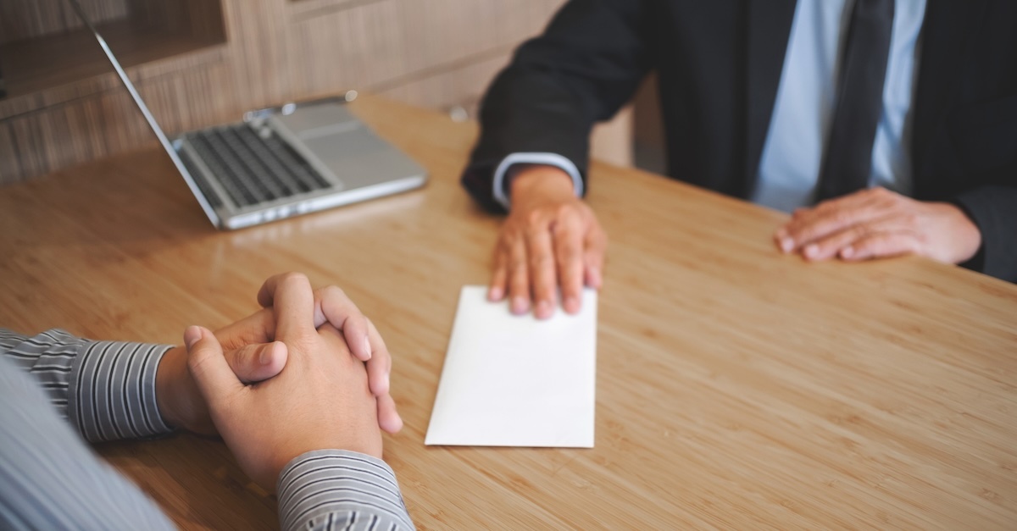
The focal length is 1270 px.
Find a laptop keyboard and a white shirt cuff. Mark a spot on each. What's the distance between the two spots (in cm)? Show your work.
Laptop keyboard: pixel (252, 165), depth ~ 120.7 cm
White shirt cuff: pixel (534, 160), depth ~ 118.2 cm
Difference across the image ~ 26.6 cm
Depth difference = 120.7 - 118.2 = 2.5 cm
Total distance = sqrt(difference across the image**2 + depth difference**2) = sqrt(26.6**2 + 2.5**2) = 26.7 cm
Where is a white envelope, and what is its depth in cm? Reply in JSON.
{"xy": [518, 378], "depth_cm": 94.3}
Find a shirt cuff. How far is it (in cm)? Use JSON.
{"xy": [116, 392], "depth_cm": 88.1}
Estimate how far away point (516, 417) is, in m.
0.902
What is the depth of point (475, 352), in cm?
97.0
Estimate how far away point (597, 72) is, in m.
1.357
